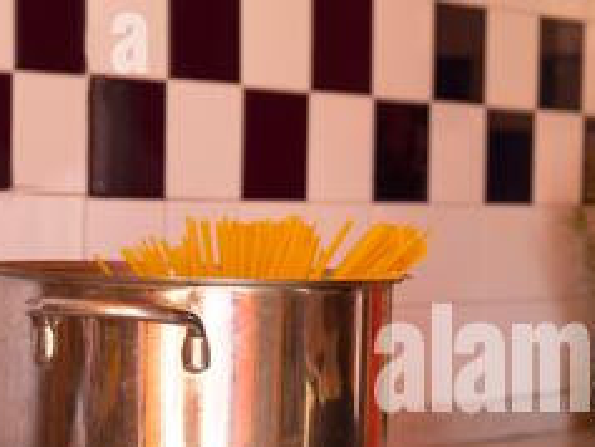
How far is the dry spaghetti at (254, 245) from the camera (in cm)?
141.3
